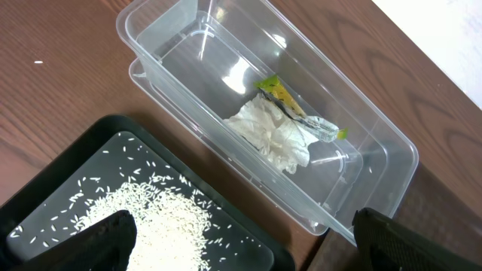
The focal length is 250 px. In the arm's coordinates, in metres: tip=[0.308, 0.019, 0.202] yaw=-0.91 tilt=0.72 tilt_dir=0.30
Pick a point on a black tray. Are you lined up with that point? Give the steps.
Black tray: pixel (38, 203)
Spot straight below the gripper: (188, 198)
Gap right in the picture ≈ -0.153 m
Gap up in the picture ≈ -0.006 m
Picture right, in the arm's axes = (cos(yaw), sin(yaw)) = (cos(-0.91), sin(-0.91)) = (0.614, -0.790)
Picture up, in the arm's axes = (-sin(yaw), cos(yaw)) = (0.790, 0.614)
Move = gap right × picture right + gap up × picture up = -0.153 × (0.614, -0.790) + (-0.006) × (0.790, 0.614) = (-0.099, 0.117) m
Goal = tip + move = (0.308, 0.019) + (-0.099, 0.117) = (0.209, 0.136) m
Distance to move = √((-0.099)² + 0.117²) = 0.153 m
Lined up (within 0.02 m)? 0.153 ≥ 0.02, so no
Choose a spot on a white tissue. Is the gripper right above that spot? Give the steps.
White tissue: pixel (276, 135)
Spot straight below the gripper: (188, 198)
Gap right in the picture ≈ 0.097 m
Gap up in the picture ≈ 0.076 m
Picture right, in the arm's axes = (cos(yaw), sin(yaw)) = (cos(-0.91), sin(-0.91)) = (0.614, -0.790)
Picture up, in the arm's axes = (-sin(yaw), cos(yaw)) = (0.790, 0.614)
Move = gap right × picture right + gap up × picture up = 0.097 × (0.614, -0.790) + 0.076 × (0.790, 0.614) = (0.120, -0.030) m
Goal = tip + move = (0.308, 0.019) + (0.120, -0.030) = (0.428, -0.011) m
Distance to move = √(0.120² + (-0.030)²) = 0.124 m
Lined up (within 0.02 m)? 0.124 ≥ 0.02, so no
